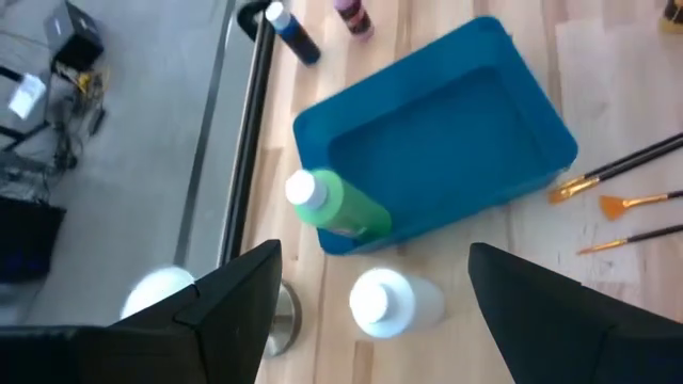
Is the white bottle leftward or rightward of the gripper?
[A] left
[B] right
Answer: B
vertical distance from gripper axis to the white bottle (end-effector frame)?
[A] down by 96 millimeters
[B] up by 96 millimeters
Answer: A
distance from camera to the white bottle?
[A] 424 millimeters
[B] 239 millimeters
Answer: B
